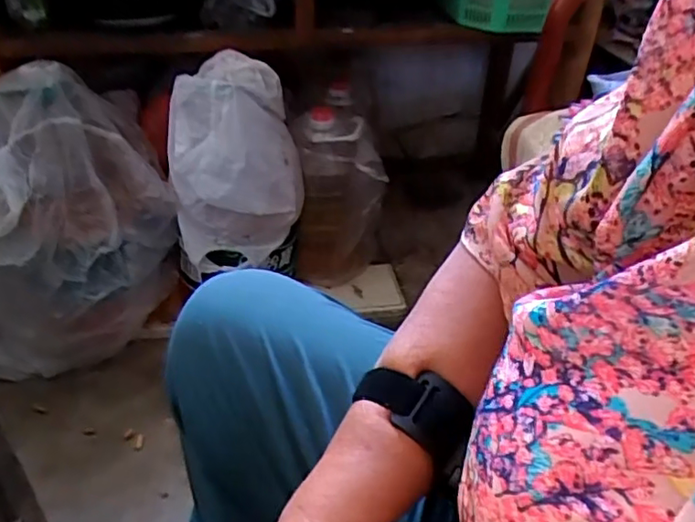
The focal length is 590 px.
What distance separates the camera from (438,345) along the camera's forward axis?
0.328 metres

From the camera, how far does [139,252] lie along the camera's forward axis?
3.227ft

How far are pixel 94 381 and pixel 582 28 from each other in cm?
105.0

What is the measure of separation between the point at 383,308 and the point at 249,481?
2.569 feet

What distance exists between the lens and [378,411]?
0.315m

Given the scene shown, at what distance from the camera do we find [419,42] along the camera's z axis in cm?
103.7

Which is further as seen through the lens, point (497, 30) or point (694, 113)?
point (497, 30)

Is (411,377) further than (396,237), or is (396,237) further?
(396,237)

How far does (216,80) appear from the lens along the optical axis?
86.6cm

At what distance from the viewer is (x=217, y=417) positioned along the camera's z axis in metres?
0.442

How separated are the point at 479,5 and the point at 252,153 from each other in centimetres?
51.0

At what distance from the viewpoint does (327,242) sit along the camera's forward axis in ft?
4.145

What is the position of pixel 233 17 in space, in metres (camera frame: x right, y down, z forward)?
(-0.199, -0.426, 1.021)

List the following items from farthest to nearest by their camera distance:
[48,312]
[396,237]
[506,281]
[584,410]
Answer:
[396,237]
[48,312]
[506,281]
[584,410]

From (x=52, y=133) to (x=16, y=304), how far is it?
264 mm

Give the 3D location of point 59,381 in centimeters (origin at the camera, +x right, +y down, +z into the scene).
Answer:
(-49.0, 20.5, 100.8)

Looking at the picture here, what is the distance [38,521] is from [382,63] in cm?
106.0

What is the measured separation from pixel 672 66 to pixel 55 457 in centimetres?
96.0

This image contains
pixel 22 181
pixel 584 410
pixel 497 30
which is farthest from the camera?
pixel 497 30

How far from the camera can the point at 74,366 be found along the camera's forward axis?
1013mm

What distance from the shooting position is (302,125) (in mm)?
1123

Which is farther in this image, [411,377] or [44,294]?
[44,294]

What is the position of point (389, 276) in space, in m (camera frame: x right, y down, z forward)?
(0.091, 0.034, 1.310)
